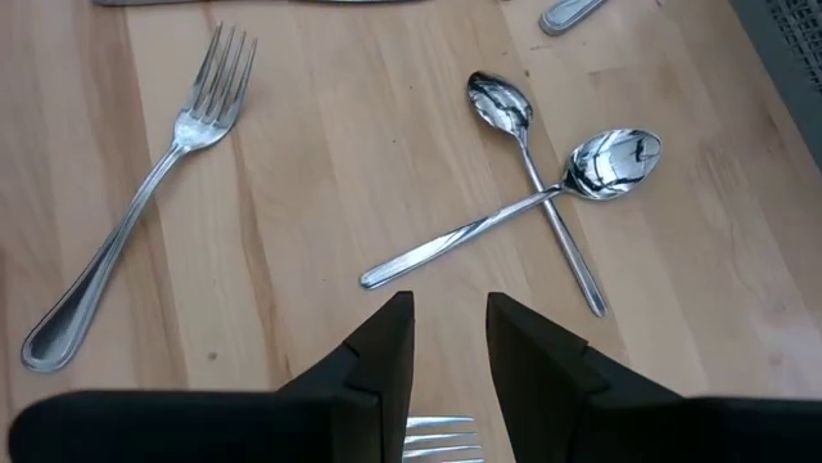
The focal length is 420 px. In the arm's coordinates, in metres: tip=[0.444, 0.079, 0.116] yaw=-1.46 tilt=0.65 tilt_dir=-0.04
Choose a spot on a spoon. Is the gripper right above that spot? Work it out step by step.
Spoon: at (614, 160)
Going straight down, the gripper lands at: (405, 328)
Error right in the picture ≈ 0.131 m
Error up in the picture ≈ 0.104 m
Picture right, in the arm's axes = (cos(yaw), sin(yaw)) = (cos(-1.46), sin(-1.46)) = (0.111, -0.994)
Picture up, in the arm's axes = (-sin(yaw), cos(yaw)) = (0.994, 0.111)
Move = error right × picture right + error up × picture up = 0.131 × (0.111, -0.994) + 0.104 × (0.994, 0.111) = (0.118, -0.119) m
Target = tip + move = (0.444, 0.079) + (0.118, -0.119) = (0.562, -0.040) m
Distance to move = √(0.118² + (-0.119)²) = 0.168 m
Lined up (within 0.02 m)? 0.168 ≥ 0.02, so no
